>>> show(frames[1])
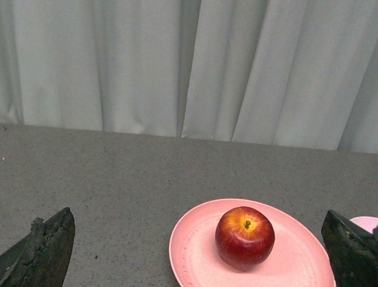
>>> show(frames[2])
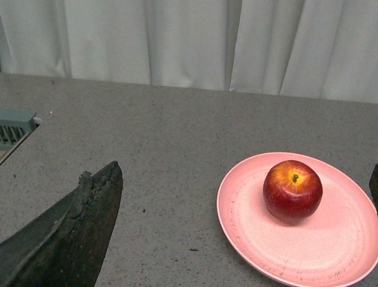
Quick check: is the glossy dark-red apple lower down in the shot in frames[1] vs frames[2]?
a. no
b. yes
b
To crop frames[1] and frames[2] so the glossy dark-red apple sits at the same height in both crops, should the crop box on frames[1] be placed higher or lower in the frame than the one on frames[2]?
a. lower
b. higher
a
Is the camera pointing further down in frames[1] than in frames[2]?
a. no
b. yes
a
